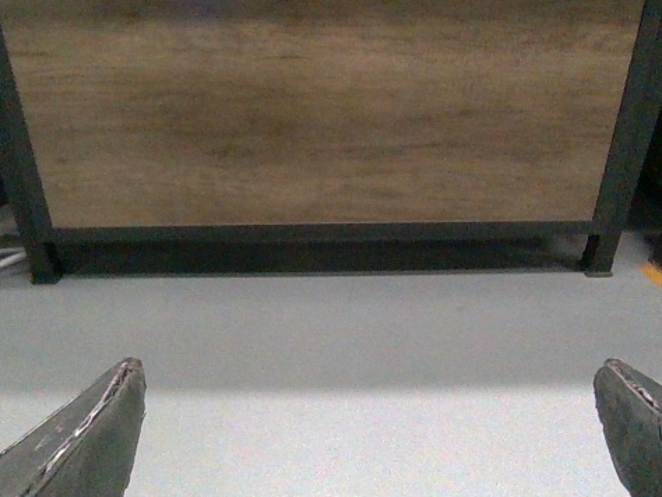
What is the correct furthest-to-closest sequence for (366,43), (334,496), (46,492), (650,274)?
(650,274)
(366,43)
(334,496)
(46,492)

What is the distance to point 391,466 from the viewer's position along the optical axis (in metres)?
0.696

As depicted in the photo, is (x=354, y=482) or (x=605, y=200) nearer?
(x=354, y=482)

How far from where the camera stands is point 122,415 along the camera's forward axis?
0.291ft

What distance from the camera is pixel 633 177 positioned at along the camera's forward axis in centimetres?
95.8

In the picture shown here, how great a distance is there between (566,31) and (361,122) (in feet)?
1.083

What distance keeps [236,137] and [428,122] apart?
30.8 cm

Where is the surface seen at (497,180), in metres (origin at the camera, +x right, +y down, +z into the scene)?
(0.283, -0.115, 0.951)

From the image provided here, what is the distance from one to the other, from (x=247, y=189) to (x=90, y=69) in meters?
0.302

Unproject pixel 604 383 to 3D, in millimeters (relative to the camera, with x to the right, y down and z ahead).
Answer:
(48, 24, 98)

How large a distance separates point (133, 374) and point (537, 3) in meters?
0.875

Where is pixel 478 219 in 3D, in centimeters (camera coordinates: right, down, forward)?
(26.0, -5.0, 99.0)

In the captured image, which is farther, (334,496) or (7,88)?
(7,88)

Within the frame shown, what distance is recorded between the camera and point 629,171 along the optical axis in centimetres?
95.1

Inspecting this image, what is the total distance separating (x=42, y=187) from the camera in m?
0.931

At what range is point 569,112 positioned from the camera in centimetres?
89.3

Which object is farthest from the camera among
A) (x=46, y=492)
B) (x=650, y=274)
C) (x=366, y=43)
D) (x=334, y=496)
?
(x=650, y=274)

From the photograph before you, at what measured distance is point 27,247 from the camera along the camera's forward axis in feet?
3.261

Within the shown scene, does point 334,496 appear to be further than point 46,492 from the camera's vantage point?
Yes

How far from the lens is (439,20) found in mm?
816

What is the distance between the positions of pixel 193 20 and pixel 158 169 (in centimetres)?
24.7

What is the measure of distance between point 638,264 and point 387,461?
722 millimetres

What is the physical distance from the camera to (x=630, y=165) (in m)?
0.945
